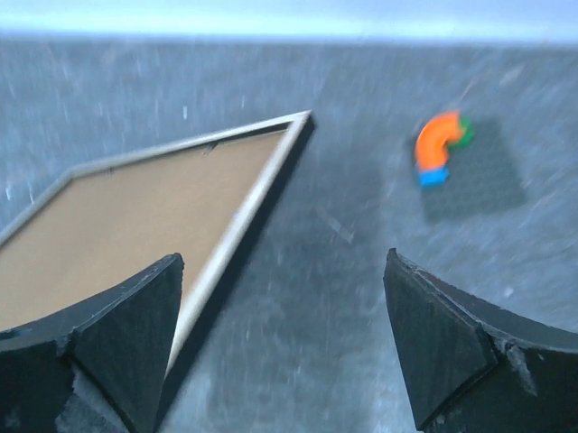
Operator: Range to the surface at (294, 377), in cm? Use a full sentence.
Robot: The surface at (294, 377) has a depth from the camera of 48.9 cm.
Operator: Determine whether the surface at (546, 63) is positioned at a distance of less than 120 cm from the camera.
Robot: Yes.
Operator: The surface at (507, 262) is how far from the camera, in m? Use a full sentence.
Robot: From where the picture was taken, the surface at (507, 262) is about 0.492 m away.
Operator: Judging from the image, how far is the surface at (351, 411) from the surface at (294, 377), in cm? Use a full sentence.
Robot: The actual distance between the surface at (351, 411) and the surface at (294, 377) is close to 7.9 cm.
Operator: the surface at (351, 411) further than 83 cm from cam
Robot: No.
